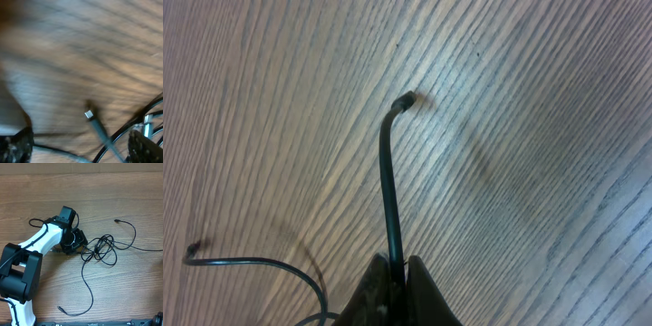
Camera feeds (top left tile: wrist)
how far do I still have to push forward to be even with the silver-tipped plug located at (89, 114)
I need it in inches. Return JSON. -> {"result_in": 0.8}
